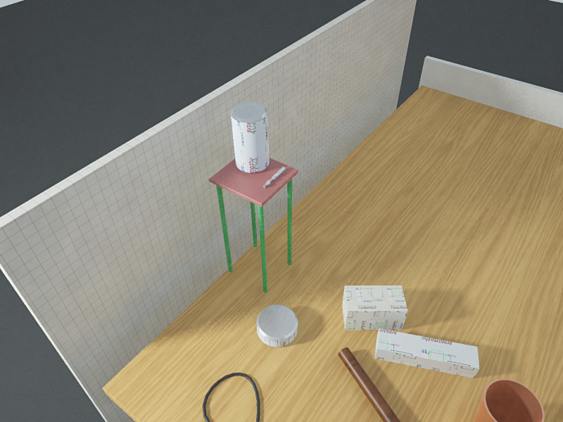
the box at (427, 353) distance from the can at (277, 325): 11.6 inches
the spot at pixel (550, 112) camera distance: 58.3 inches
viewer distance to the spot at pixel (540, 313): 38.5 inches
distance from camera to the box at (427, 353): 34.2 inches
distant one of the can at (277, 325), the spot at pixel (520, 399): the can at (277, 325)
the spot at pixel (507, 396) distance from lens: 30.7 inches
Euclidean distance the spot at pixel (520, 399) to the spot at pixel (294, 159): 31.7 inches
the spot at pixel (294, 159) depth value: 51.7 inches
